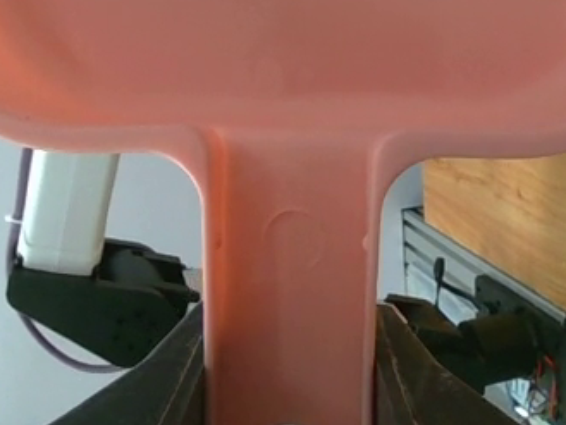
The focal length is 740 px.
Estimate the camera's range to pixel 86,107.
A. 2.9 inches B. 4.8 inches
B
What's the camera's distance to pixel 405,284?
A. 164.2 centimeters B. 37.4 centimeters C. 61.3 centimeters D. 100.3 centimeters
D
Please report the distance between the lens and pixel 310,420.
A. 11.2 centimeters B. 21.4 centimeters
A
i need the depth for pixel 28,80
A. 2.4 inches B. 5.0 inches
B
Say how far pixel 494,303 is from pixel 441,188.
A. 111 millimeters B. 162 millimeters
B
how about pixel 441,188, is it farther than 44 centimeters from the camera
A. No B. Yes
B
